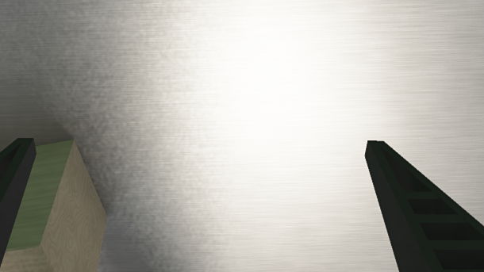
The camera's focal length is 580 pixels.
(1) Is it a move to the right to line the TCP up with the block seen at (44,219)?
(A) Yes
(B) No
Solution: B
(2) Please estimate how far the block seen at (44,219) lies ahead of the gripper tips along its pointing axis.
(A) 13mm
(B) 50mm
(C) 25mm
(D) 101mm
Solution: D
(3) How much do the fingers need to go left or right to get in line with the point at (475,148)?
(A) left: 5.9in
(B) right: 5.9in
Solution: B
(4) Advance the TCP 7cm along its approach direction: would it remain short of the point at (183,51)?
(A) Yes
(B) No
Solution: A
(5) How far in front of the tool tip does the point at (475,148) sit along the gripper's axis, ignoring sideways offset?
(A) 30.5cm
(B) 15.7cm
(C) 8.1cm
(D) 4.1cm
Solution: B
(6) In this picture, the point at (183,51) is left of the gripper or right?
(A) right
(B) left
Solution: B
